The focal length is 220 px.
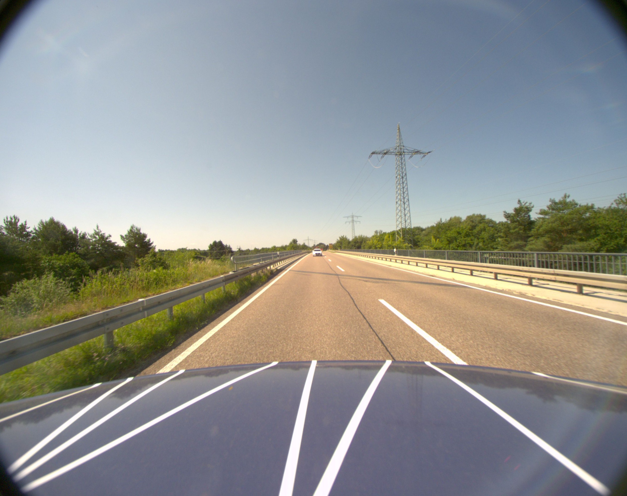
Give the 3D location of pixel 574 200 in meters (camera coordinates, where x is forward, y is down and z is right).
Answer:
(23.60, -5.34, 27.86)

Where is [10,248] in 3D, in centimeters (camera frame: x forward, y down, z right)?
(2632, -19, -3641)

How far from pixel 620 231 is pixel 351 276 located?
95.2ft

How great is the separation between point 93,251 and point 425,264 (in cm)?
5185

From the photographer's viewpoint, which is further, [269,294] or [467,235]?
[467,235]

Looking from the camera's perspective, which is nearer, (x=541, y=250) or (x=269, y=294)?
(x=269, y=294)

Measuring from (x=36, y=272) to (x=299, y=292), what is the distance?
37386 mm

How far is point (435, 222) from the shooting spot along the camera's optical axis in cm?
6316

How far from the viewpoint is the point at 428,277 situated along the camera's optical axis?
37.6 feet

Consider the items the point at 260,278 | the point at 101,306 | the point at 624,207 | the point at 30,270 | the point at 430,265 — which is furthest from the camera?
the point at 30,270

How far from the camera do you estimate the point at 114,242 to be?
41458 mm

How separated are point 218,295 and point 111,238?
1865 inches

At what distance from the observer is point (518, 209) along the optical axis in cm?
3493

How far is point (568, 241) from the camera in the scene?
23.6 m

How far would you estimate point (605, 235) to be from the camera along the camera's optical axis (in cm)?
2185

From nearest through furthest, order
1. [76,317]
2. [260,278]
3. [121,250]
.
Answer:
1. [76,317]
2. [260,278]
3. [121,250]

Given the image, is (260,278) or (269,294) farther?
(260,278)

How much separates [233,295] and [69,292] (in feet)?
26.7

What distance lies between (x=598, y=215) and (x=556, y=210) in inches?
125

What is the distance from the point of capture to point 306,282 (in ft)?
35.2

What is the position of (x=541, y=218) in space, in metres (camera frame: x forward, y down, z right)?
(25.68, -3.71, 26.48)

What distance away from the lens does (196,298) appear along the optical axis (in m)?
5.40

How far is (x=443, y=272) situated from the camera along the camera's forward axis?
12118 mm
